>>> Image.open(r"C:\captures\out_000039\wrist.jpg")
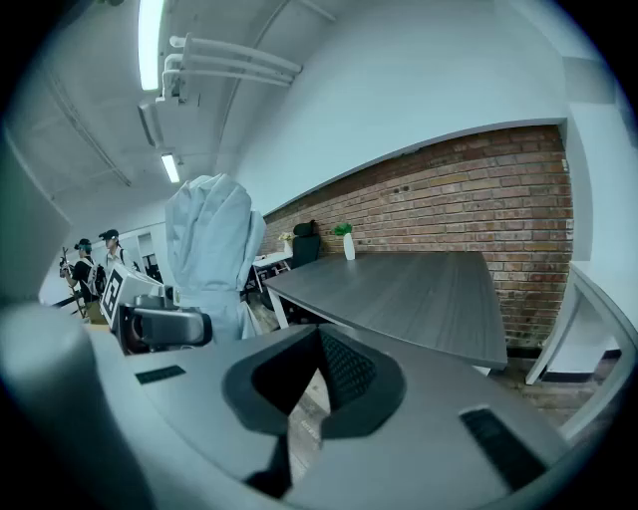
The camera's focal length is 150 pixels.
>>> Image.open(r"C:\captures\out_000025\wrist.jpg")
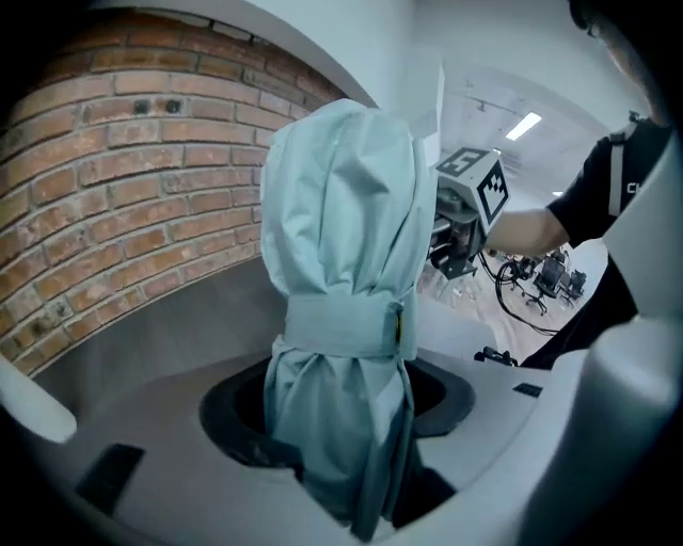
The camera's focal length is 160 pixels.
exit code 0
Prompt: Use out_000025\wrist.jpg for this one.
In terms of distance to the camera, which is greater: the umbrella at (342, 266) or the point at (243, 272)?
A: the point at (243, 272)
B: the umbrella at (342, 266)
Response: A: the point at (243, 272)

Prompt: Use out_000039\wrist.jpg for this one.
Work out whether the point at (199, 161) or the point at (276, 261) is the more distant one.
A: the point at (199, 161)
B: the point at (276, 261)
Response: A: the point at (199, 161)

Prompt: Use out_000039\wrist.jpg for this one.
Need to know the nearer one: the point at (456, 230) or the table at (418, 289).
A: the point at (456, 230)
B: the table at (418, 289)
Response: B: the table at (418, 289)

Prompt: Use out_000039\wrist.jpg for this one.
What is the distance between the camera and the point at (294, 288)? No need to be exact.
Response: 3 feet

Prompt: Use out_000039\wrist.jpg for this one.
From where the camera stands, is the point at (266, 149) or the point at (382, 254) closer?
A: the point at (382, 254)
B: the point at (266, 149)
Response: A: the point at (382, 254)

